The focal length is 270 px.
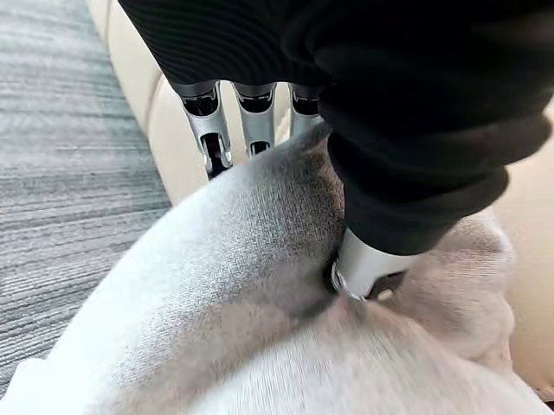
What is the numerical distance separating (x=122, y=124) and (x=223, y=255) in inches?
18.31

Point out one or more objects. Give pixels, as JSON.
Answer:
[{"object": "cushion", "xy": [215, 303]}]

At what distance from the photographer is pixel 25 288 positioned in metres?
0.28

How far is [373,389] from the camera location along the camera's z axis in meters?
0.09

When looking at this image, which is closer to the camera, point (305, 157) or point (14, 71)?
point (305, 157)

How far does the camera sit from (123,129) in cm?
44.4

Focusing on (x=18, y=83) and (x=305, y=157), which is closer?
(x=305, y=157)

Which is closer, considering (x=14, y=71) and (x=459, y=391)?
(x=459, y=391)

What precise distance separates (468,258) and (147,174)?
438 mm

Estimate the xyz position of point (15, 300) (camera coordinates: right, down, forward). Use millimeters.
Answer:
(-266, 77, 269)

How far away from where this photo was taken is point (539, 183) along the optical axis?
10.9cm

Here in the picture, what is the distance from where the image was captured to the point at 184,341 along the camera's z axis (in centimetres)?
8.6

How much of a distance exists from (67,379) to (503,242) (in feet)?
0.49

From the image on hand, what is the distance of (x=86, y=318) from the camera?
0.305 ft

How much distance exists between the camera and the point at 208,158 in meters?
0.13

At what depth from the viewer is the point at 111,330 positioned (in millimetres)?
87

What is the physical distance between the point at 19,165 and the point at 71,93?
16.3cm

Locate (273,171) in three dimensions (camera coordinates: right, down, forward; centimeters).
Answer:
(-0.3, -1.8, 9.6)
